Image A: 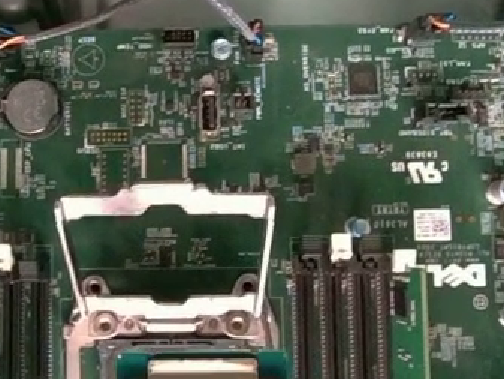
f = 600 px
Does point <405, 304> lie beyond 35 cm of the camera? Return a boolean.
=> False
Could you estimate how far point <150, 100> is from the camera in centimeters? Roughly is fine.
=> 22
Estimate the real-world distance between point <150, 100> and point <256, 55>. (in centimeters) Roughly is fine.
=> 4
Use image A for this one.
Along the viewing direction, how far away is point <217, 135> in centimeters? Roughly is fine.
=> 22
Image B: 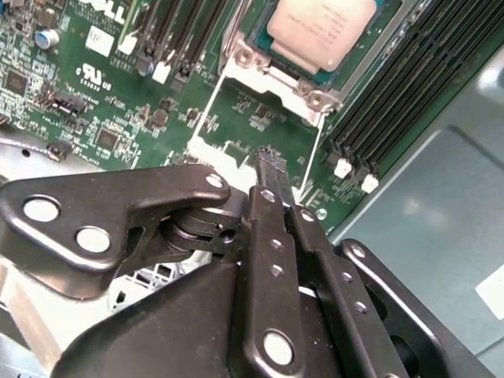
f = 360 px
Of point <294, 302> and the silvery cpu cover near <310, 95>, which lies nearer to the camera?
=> point <294, 302>
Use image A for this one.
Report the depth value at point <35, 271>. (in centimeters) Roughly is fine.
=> 19
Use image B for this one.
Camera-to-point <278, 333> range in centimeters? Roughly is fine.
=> 7
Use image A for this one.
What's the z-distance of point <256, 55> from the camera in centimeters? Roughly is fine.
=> 22
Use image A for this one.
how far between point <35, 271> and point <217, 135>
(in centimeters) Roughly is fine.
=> 8
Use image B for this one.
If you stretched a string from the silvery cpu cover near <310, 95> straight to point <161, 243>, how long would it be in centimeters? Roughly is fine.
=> 13
